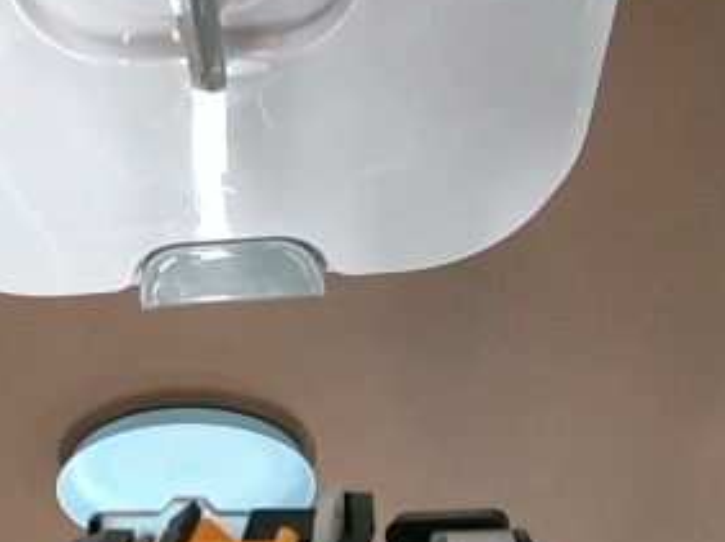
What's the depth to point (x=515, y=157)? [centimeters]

31.7 cm

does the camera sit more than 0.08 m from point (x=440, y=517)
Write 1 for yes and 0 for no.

1

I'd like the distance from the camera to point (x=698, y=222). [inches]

22.7 in

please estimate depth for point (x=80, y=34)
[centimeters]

27.1 cm

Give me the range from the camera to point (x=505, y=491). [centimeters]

79.9 cm

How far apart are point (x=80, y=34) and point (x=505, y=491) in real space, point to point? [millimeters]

611 mm

